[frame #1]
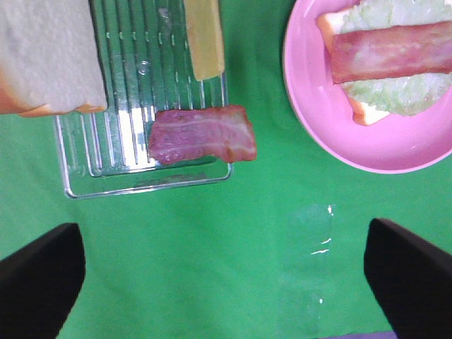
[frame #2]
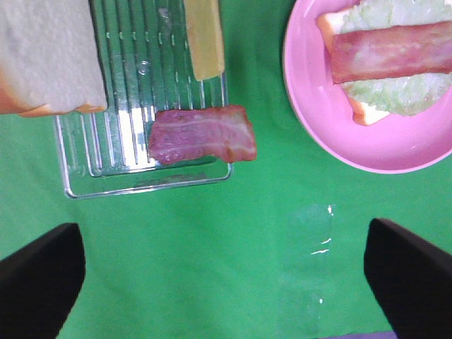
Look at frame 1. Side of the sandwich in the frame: right.
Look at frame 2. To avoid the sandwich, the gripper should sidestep left.
